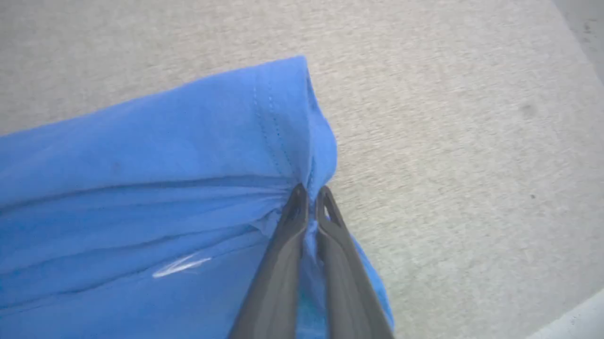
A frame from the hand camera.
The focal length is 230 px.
Prompt: Estimate the distance from the camera to the spot at pixel (145, 88). Tell me briefly.
Response: The spot at pixel (145, 88) sits about 0.122 meters away.

Prompt: Estimate the distance from the camera to the spot at pixel (465, 17). Tell me briefly.
Response: The spot at pixel (465, 17) sits about 0.147 meters away.

Prompt: Estimate the distance from the camera to the spot at pixel (339, 64). Tell me briefly.
Response: The spot at pixel (339, 64) sits about 0.133 meters away.

Prompt: Estimate the distance from the camera to the spot at pixel (457, 31). Tell me briefly.
Response: The spot at pixel (457, 31) sits about 0.144 meters away.

Prompt: Estimate the distance from the camera to the spot at pixel (418, 82). Tell me briefly.
Response: The spot at pixel (418, 82) sits about 0.135 meters away.

Prompt: Estimate the distance from the camera to the spot at pixel (353, 211). Tell me briefly.
Response: The spot at pixel (353, 211) sits about 0.121 meters away.

Prompt: How far is the spot at pixel (468, 116) from where the picture was taken? Tell me briefly.
Response: 0.135 meters from the camera.

Prompt: What's the as-the-crow-flies distance from the spot at pixel (468, 116) to the spot at pixel (465, 17)? Tell me briefly.
Response: Somewhere around 0.071 meters.

